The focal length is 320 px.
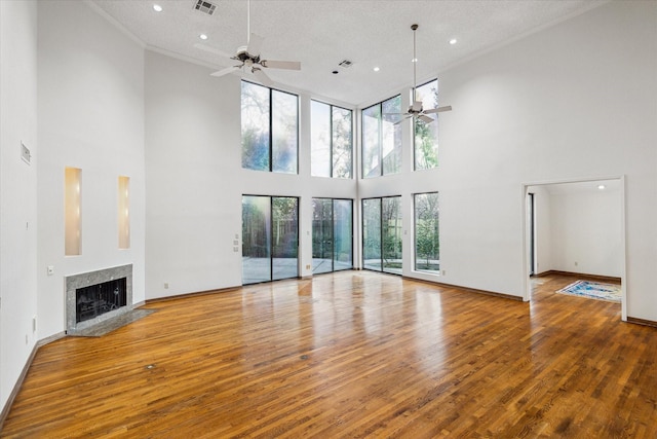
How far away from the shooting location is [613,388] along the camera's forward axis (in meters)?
3.08

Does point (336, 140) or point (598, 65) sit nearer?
point (598, 65)

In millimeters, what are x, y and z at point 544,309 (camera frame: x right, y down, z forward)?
(3835, 1603, 5746)

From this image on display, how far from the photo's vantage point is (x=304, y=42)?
645 centimetres

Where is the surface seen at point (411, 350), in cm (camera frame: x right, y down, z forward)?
(102, 161, 400)

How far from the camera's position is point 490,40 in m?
6.50

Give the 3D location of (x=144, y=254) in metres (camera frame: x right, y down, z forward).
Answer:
(-3.65, 0.69, 6.41)

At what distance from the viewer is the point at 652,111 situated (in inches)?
190

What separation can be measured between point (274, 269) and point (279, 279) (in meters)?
0.29

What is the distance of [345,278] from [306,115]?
15.3 ft

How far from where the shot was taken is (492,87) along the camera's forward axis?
22.3 ft

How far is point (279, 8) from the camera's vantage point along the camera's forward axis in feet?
17.6

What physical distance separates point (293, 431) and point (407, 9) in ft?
20.1

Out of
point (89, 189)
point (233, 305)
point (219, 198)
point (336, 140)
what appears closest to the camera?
point (89, 189)

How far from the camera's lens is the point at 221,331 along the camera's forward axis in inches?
188

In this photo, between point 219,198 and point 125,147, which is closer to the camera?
point 125,147

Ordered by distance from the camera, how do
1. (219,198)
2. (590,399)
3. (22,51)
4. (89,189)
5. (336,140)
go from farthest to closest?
(336,140) > (219,198) > (89,189) > (22,51) > (590,399)

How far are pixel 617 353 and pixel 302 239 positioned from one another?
6674 millimetres

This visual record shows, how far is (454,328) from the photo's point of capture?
4.80 meters

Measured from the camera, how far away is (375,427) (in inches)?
99.4

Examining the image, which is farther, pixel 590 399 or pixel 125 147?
pixel 125 147

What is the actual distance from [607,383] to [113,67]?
8142mm

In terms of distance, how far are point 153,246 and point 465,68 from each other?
773cm
